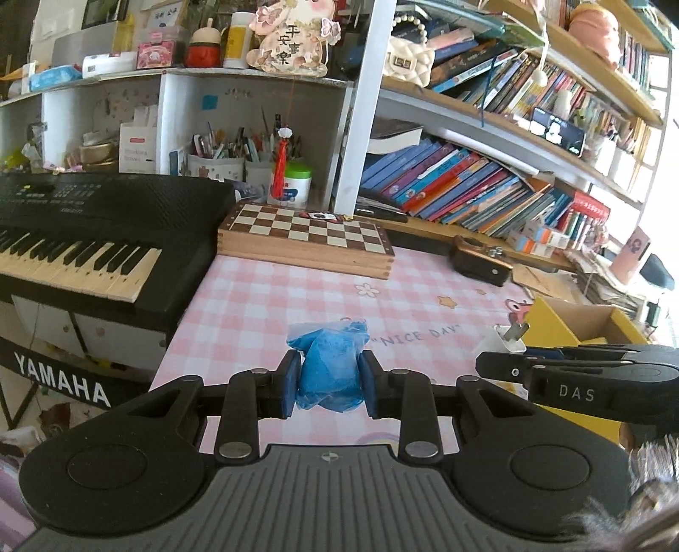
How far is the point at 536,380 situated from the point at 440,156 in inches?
24.60

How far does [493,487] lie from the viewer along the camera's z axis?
45 mm

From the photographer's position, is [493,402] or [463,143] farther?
[463,143]

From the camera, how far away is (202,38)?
1.490 ft

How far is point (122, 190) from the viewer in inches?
20.22

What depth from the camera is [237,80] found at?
70.6cm

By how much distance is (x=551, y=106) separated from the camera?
0.547 meters

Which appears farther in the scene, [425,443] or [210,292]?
[210,292]

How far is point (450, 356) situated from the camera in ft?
1.287

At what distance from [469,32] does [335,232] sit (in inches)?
20.65

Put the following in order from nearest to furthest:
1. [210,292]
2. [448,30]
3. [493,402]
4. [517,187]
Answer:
[493,402] → [210,292] → [448,30] → [517,187]

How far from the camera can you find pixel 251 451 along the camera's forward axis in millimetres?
60

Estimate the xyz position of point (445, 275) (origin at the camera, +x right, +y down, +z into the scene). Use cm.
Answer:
(22.8, -1.4, 58.9)

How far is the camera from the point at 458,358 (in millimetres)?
391

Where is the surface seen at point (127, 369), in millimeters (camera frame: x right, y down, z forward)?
(-727, 313, 953)

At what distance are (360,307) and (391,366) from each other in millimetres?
113

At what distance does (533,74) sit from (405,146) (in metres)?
0.337

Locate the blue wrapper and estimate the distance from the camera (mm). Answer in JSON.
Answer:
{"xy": [330, 366], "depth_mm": 134}
